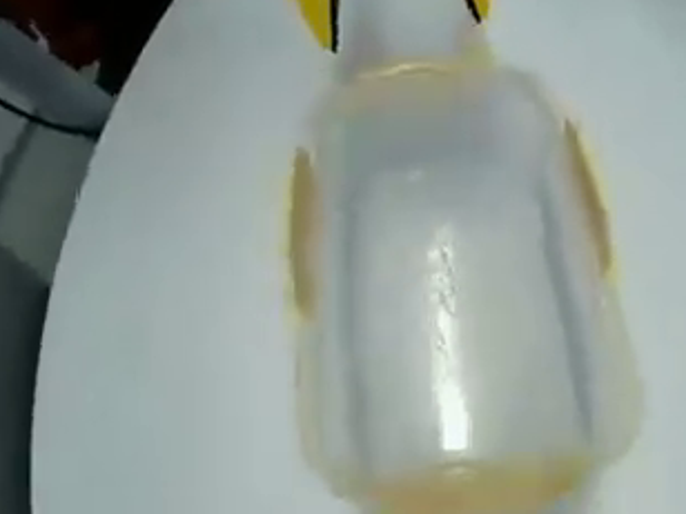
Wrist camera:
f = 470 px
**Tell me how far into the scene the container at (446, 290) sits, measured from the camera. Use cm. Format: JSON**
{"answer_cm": 22.3}

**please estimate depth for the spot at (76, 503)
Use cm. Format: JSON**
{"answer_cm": 22.3}

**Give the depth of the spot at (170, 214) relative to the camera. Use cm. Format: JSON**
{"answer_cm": 30.0}

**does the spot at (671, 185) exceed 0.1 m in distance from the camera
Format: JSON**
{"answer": true}

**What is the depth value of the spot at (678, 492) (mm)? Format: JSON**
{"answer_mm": 147}

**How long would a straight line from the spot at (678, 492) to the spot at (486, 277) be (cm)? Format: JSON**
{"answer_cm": 13.8}

